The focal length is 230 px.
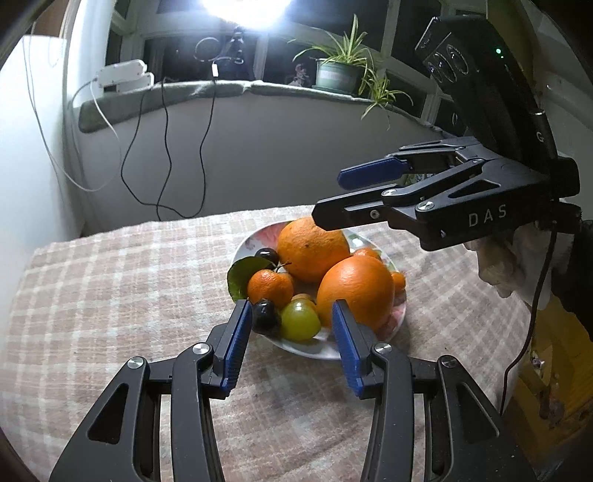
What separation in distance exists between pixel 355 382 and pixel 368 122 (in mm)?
761

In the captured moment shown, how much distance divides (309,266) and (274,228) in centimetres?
7.9

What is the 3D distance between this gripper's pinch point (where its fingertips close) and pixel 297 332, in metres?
0.040

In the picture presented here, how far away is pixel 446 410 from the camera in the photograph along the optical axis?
41mm

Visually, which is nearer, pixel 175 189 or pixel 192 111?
pixel 192 111

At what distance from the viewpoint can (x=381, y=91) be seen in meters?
0.459

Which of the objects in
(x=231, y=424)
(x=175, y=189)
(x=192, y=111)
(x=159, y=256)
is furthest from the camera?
(x=175, y=189)

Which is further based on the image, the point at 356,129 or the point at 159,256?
the point at 356,129

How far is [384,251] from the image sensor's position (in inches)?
12.59

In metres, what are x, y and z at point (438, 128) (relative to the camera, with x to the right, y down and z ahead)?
(0.652, -0.526, 0.764)

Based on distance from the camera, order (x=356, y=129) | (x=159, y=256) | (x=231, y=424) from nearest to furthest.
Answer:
(x=231, y=424)
(x=159, y=256)
(x=356, y=129)

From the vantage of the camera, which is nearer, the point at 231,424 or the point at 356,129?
the point at 231,424

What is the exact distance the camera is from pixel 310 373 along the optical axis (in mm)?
170

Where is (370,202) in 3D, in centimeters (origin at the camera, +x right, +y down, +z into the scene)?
(4.1, -2.3, 11.4)

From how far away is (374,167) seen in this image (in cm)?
16.7

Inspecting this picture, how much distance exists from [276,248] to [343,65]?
635 mm

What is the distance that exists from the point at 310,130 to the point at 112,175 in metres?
0.544

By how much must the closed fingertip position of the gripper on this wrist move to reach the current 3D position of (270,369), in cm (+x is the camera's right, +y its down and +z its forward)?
(-1.8, 6.7, 3.9)

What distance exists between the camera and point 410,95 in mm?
1435

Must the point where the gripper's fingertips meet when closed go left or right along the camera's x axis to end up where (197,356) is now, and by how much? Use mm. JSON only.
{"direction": "left", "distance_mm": 34}

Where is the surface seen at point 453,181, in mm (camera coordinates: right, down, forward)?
(73, -30, 82)

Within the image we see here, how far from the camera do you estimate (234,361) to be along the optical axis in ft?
0.257

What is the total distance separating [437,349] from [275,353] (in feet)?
0.568

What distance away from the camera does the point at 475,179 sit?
6.9 centimetres

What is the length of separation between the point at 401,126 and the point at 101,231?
3.445 ft

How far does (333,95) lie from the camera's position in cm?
53.7

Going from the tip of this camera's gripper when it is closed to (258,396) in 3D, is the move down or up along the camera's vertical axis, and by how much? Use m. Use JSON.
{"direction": "down", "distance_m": 0.082}
